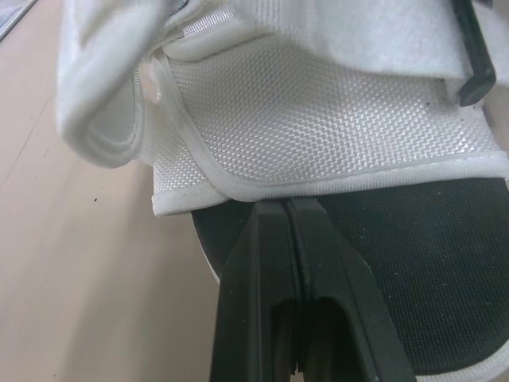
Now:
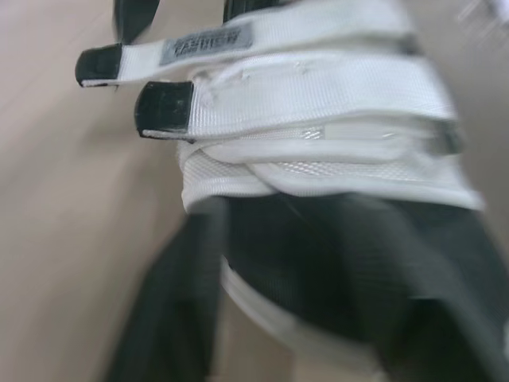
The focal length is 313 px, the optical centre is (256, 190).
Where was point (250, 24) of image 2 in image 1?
out of view
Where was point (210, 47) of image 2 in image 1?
out of view
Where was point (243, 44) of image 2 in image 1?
out of view
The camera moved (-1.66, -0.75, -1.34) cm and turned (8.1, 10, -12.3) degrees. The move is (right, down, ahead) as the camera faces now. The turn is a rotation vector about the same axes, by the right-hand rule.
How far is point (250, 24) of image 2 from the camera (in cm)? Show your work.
Match in image 1: out of view, so can't triangulate
Estimated depth ~ 12.4 cm
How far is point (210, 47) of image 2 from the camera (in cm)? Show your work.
Match in image 1: out of view, so can't triangulate
Estimated depth ~ 12.2 cm
